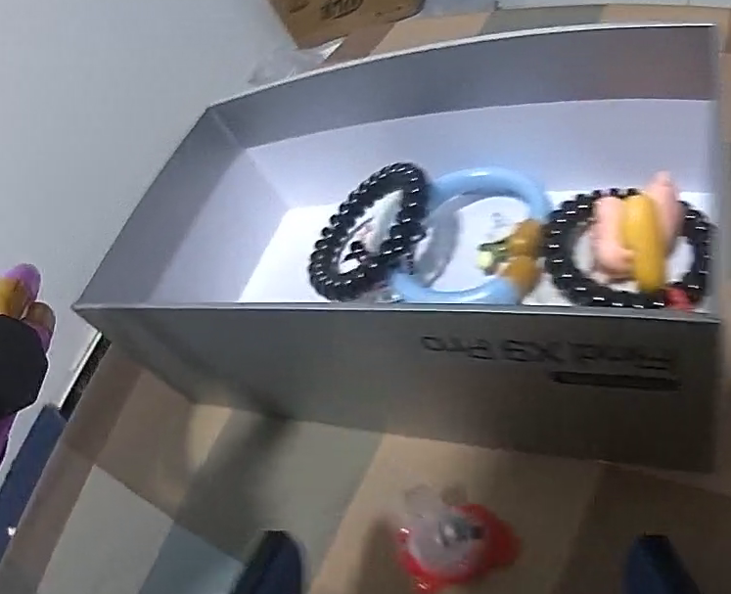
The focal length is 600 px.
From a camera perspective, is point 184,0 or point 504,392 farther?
point 184,0

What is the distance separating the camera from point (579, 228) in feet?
0.548

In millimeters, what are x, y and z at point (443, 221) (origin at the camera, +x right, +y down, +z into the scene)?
(26, -26, 207)

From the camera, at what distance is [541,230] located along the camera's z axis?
0.171 meters

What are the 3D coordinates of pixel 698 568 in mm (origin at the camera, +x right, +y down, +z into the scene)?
(72, 58, 108)

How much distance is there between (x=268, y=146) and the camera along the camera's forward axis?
23.3cm

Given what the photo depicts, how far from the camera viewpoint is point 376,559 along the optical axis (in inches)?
5.81

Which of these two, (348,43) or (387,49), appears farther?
(348,43)

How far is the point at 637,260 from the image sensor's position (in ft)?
0.469

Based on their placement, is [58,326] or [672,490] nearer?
[672,490]

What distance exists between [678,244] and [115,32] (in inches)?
40.57

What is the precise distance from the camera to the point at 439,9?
3.428ft

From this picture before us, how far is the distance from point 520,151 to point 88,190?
93.7 centimetres

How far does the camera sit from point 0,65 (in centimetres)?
78.0

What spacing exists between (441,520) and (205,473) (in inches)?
3.75

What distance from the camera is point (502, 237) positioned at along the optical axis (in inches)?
7.58

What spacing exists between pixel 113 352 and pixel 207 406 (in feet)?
0.277

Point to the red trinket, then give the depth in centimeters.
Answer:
(452,538), 13.1 centimeters
